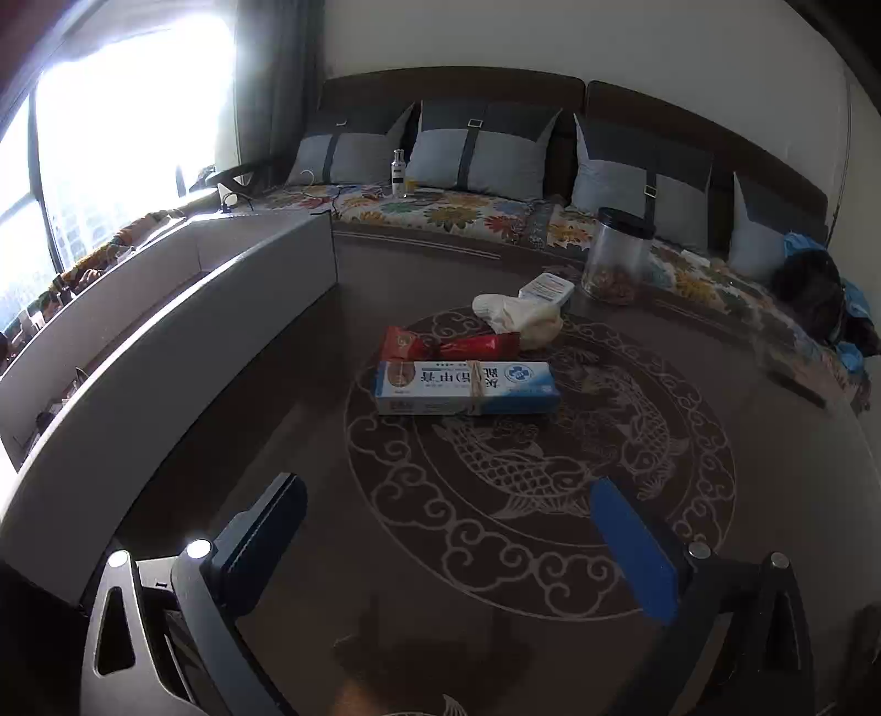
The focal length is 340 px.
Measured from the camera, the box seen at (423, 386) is 26 centimetres away.
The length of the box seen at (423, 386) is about 14 centimetres.
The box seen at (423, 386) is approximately 4 centimetres in width.
